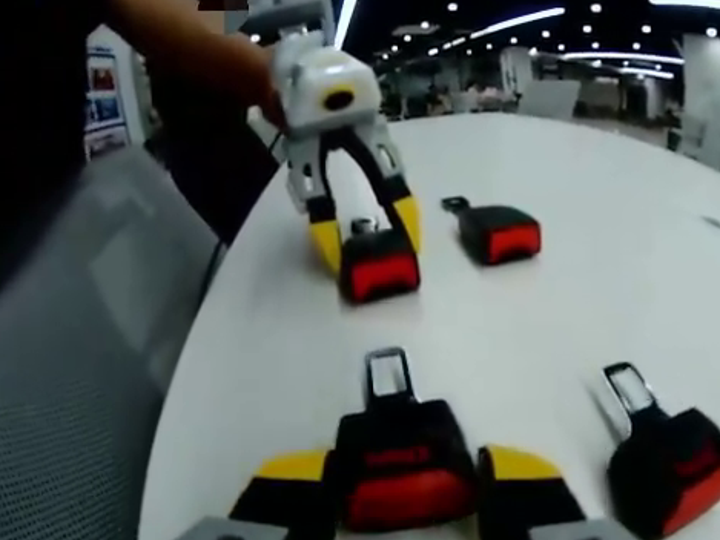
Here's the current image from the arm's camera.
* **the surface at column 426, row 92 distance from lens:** 222.0 in
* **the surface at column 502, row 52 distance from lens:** 189.2 in
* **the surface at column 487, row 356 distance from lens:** 6.3 in
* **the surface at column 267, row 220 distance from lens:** 18.3 in
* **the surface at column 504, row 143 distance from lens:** 26.9 in
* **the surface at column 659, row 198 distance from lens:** 12.1 in
